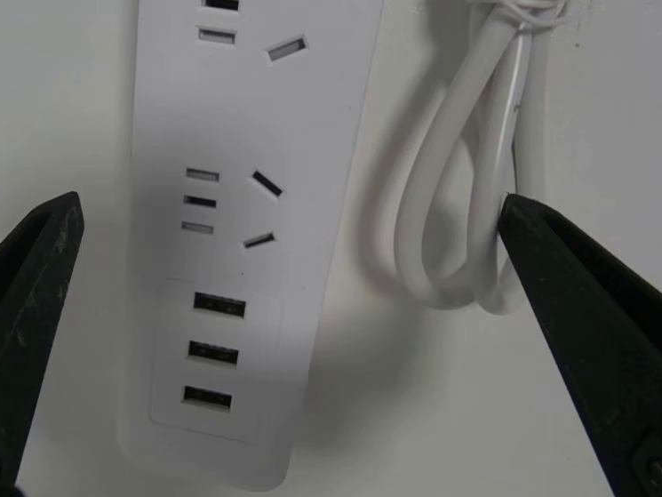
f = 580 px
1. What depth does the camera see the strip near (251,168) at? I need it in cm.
Approx. 12.2 cm
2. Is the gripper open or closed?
The gripper is open.
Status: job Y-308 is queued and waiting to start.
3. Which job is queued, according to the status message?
The queued job is Y-308.
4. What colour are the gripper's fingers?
Black
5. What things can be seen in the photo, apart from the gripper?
A power strip and a bundled cable
